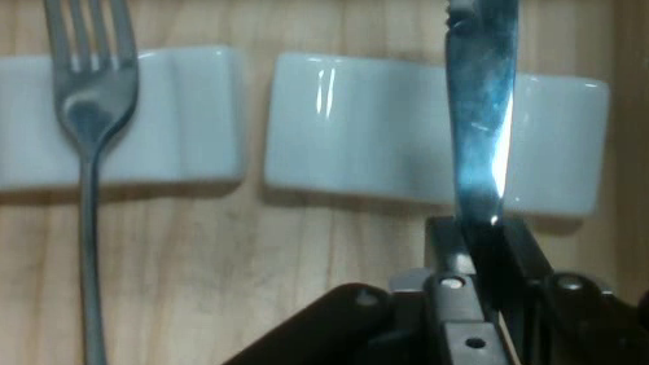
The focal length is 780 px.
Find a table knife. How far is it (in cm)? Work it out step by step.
Pixel: (483, 20)
Edges: (448, 23), (518, 26)
Size in pixels = √((518 - 448)² + (26 - 23)²) = 70 px
Physical size ≈ 1.5 cm
Depth = focal length · physical size / size in pixels = 780 · 1.5 / 70 = 16.7 cm
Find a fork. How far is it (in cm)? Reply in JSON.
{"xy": [86, 89], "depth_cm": 26.1}
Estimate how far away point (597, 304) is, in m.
0.129
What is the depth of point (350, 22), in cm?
27.6
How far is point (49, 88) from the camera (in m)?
0.262
